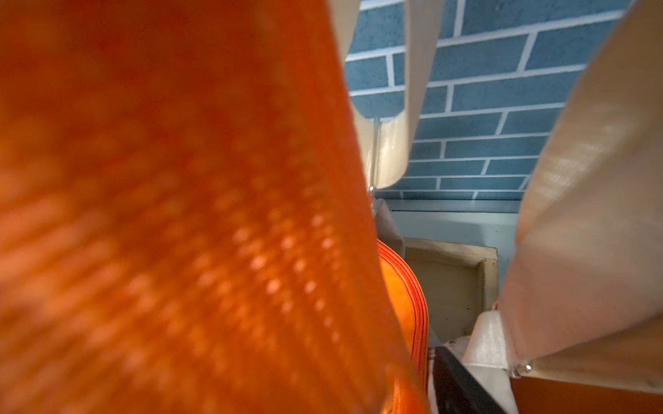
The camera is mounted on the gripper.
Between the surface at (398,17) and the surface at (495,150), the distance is 21.2 centimetres.
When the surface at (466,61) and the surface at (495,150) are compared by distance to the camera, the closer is the surface at (466,61).
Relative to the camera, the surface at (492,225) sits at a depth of 39.4 centimetres.
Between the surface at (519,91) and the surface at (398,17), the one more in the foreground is the surface at (398,17).
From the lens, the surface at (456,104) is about 29.3 centimetres away.
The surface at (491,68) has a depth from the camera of 25.3 centimetres.
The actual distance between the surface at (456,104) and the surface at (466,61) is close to 4.8 centimetres.
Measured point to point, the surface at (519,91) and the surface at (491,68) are 4.3 centimetres apart.
